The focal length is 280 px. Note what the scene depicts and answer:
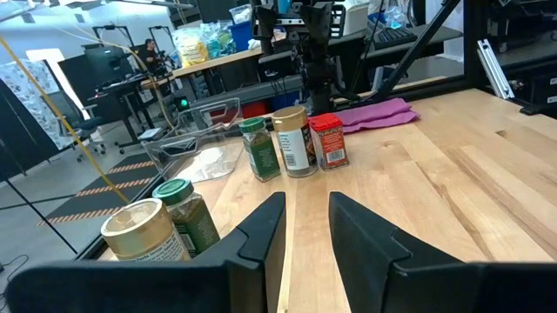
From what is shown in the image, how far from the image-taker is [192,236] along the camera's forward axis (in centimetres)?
32.2

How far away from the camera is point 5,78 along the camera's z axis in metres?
4.88

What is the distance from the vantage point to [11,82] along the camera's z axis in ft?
16.32

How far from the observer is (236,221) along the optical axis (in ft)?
1.39

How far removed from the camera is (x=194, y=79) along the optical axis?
8.081 ft

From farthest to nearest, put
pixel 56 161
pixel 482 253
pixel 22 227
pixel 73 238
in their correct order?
1. pixel 56 161
2. pixel 22 227
3. pixel 73 238
4. pixel 482 253

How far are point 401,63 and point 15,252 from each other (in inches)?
132.09

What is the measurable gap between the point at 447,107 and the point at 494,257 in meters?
0.43

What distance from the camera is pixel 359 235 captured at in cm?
7.5

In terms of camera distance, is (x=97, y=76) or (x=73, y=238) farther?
(x=97, y=76)

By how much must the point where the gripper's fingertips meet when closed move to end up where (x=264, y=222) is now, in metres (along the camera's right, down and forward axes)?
(-0.015, -0.002, -0.032)

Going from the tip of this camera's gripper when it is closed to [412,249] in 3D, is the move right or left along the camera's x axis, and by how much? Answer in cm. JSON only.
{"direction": "right", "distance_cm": 1.9}

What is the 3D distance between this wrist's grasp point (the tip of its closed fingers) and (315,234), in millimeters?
256

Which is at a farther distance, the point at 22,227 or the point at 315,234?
the point at 22,227

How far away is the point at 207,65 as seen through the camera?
2.28 m

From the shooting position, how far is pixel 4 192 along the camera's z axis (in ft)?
13.72

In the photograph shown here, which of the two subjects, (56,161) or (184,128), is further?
(56,161)

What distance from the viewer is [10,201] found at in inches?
149.14

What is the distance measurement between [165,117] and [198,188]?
466.3cm

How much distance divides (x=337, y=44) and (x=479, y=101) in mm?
686

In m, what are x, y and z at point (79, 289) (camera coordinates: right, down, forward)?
(-0.025, 0.016, 0.035)

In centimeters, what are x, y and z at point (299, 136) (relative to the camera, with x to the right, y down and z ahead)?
(3.1, -3.8, 46.0)

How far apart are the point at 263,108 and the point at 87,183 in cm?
269.9

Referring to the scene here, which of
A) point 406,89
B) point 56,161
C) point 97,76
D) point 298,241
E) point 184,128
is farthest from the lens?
point 56,161

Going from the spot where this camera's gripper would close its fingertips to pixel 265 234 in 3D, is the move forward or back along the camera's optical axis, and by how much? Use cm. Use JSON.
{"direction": "back", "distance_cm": 3.9}

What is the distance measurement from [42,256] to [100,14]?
4.34 m

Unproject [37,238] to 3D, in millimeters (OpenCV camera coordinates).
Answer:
(-2266, 740, 2597)
